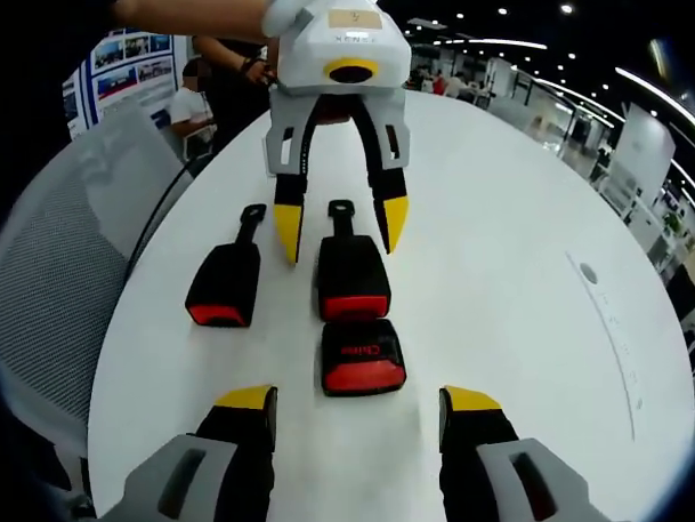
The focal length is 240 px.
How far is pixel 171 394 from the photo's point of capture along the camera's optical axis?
12.7 cm

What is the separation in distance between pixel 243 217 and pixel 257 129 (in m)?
0.398

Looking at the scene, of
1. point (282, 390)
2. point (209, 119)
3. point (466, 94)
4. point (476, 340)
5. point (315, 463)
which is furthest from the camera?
point (466, 94)

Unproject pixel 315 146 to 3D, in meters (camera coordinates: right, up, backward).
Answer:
(-0.059, 0.211, -0.410)

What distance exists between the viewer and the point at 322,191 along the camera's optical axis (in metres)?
0.301

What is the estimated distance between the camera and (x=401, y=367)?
130mm

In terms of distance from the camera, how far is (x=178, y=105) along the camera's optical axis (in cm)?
118.8

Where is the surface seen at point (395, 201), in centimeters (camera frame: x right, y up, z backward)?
(3.7, 4.7, -18.4)

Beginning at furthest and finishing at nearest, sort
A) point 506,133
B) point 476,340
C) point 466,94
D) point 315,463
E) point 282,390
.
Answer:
point 466,94, point 506,133, point 476,340, point 282,390, point 315,463

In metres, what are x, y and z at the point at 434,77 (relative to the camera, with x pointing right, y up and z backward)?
(1.969, 4.270, -4.140)

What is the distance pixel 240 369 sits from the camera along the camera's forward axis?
0.488 feet

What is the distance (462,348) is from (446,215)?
170 millimetres

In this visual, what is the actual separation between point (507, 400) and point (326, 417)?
0.135m

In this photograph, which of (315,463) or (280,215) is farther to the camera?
(280,215)

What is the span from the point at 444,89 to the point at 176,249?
614.4 centimetres

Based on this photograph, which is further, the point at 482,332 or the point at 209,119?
the point at 209,119

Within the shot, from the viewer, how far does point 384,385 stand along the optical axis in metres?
0.128

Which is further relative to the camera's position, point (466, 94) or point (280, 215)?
point (466, 94)

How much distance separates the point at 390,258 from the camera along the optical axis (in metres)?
0.224

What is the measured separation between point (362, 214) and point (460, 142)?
418 millimetres

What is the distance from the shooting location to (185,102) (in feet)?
3.846

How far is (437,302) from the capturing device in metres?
0.192
